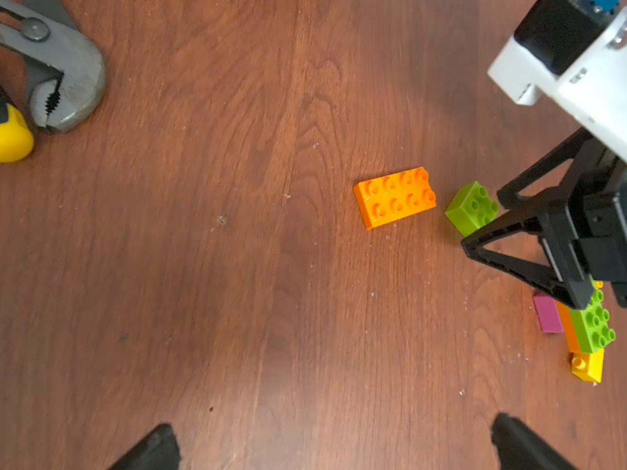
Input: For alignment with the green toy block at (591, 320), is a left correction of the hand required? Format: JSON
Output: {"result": false}
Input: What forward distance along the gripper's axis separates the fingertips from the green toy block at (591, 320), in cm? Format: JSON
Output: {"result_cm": 16.8}
